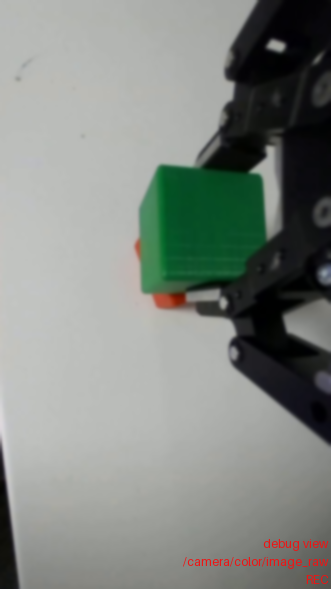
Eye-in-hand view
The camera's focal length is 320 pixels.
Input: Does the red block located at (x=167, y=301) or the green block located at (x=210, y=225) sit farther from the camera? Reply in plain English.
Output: It's the red block.
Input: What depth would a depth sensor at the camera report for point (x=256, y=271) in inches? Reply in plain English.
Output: Somewhere near 3.9 inches.
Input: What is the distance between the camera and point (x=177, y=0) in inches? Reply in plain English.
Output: Somewhere near 10.3 inches.
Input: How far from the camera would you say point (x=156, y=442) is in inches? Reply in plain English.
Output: 8.8 inches or so.
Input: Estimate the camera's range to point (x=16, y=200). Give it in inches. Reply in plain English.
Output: It's 8.5 inches away.
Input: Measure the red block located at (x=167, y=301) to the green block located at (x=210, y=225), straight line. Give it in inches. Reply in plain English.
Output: The distance is about 2.9 inches.
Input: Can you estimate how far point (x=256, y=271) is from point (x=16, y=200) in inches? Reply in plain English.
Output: Somewhere around 7.2 inches.
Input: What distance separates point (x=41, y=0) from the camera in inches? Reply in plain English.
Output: Close to 9.2 inches.
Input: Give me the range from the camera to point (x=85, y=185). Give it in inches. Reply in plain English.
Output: 9.0 inches.
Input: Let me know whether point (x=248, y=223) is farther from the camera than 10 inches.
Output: Nope
